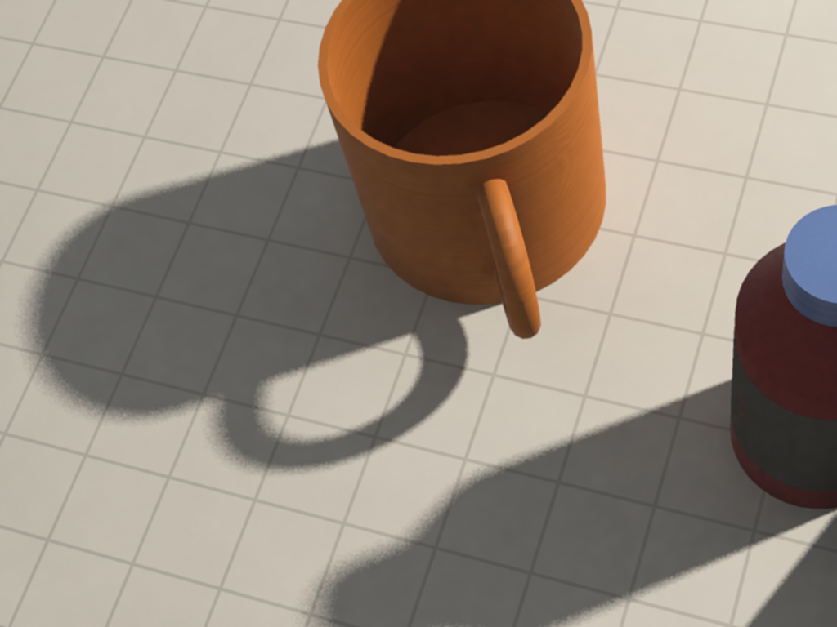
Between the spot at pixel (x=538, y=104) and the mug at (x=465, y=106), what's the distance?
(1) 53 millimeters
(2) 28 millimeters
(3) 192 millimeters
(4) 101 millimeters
(2) 28 millimeters
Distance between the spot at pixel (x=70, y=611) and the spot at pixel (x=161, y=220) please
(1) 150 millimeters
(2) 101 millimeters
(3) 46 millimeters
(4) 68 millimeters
(1) 150 millimeters
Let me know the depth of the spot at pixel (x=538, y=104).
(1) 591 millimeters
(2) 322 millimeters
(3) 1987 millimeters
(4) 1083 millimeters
(1) 591 millimeters
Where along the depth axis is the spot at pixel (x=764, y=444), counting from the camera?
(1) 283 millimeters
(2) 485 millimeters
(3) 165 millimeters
(2) 485 millimeters
